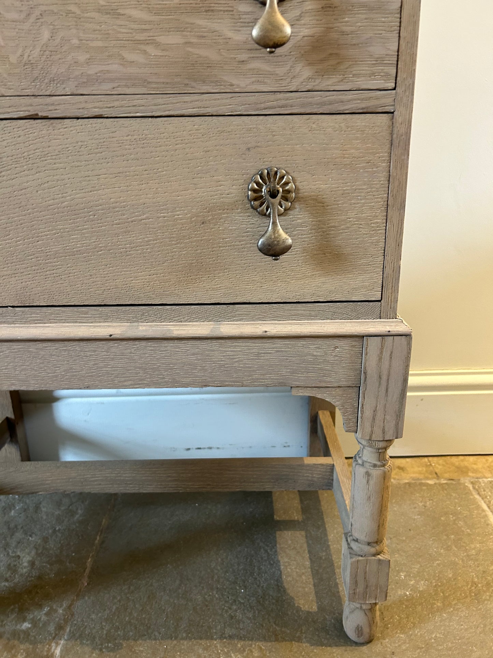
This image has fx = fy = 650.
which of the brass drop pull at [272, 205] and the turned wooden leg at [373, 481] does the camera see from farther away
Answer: the turned wooden leg
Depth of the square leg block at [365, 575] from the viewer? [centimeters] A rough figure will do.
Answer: about 72 cm
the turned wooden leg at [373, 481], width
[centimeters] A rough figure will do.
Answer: about 4 cm
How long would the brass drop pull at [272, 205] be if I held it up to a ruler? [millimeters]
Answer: about 86 mm
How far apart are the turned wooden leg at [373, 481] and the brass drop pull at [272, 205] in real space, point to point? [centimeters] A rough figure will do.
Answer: about 31 cm
